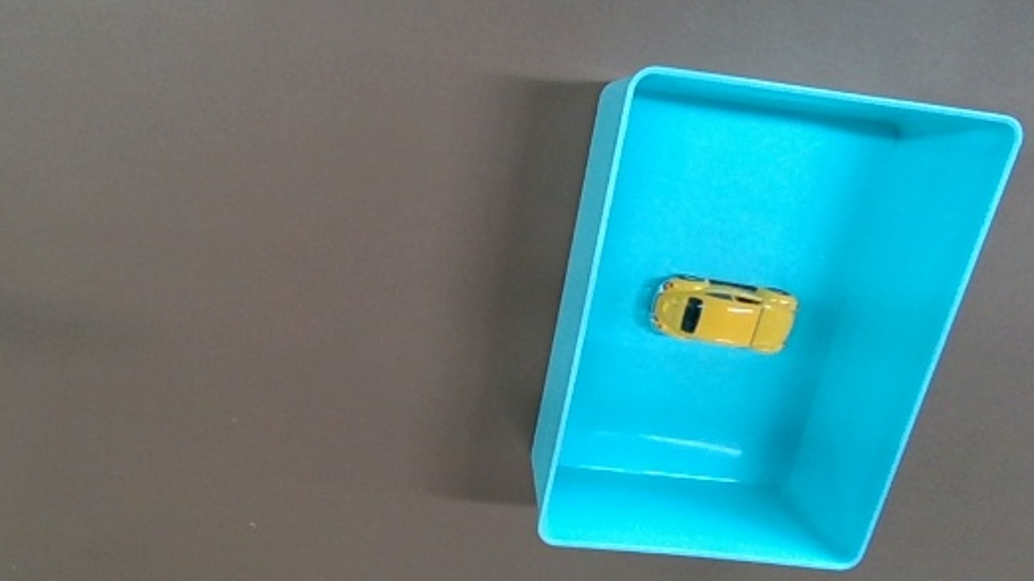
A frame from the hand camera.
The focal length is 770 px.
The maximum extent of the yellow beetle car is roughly 10.2 centimetres.
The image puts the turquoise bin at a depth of 62.8 centimetres.
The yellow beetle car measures 4.7 centimetres across.
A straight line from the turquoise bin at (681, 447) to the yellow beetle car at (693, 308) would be 13.1 centimetres long.
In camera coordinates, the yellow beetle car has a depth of 55.8 centimetres.
